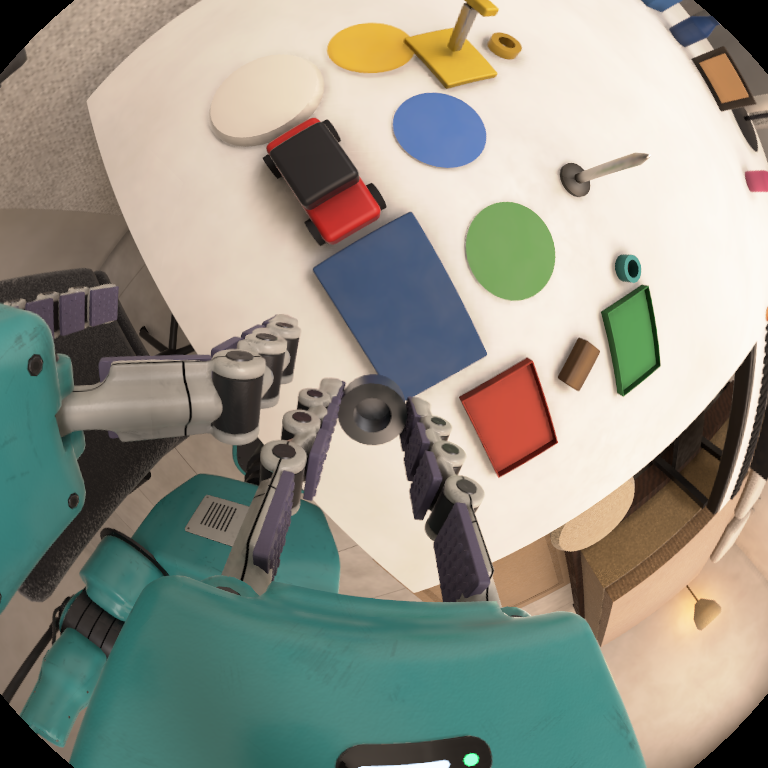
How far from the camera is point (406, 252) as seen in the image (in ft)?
0.92

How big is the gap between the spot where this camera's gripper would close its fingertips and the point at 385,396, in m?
0.01

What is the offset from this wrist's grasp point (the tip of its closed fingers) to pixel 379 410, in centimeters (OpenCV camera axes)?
(0.3, -0.4, 1.9)

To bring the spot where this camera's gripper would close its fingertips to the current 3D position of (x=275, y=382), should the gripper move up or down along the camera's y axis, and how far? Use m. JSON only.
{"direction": "up", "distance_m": 0.020}

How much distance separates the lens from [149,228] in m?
0.27

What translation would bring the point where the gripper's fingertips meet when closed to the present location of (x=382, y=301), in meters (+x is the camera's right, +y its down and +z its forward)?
(0.004, -0.105, 0.151)

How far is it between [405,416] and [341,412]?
0.109ft

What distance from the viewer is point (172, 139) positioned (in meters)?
0.22

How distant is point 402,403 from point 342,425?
0.111 ft

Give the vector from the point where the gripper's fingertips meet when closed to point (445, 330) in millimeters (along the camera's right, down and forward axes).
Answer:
(72, -77, 163)

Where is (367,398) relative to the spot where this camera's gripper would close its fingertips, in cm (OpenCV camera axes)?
(-0.2, -1.2, 0.1)

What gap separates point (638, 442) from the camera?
413 millimetres

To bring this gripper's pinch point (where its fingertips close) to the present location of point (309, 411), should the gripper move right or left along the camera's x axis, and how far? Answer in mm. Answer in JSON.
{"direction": "left", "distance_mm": 25}

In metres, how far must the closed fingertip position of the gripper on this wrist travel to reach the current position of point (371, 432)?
0.01

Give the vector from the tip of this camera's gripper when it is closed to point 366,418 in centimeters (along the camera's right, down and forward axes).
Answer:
(-0.4, 0.0, 2.1)

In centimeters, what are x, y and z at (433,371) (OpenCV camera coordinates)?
(5.5, -1.4, 32.8)

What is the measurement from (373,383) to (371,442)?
0.03 metres

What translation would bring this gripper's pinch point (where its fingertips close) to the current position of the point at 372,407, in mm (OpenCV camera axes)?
(0, -6, 18)

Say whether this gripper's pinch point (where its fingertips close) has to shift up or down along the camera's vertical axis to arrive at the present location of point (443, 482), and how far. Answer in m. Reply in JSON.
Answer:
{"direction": "down", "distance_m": 0.017}

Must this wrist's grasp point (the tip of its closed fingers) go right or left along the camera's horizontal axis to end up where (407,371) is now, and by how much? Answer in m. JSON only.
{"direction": "right", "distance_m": 0.032}
